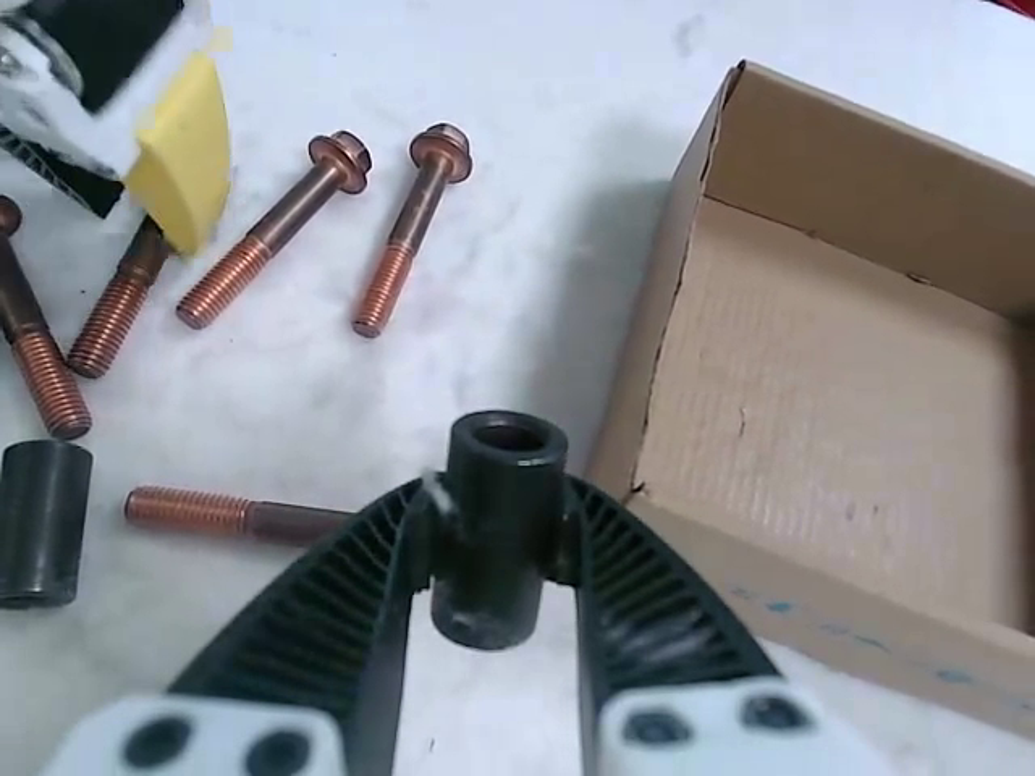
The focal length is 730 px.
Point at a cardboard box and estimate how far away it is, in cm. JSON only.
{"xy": [820, 424], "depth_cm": 23.4}
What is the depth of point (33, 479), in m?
0.162
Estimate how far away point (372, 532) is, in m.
0.115
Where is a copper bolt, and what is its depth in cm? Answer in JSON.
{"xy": [340, 157], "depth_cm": 22.9}
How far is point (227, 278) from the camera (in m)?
0.208
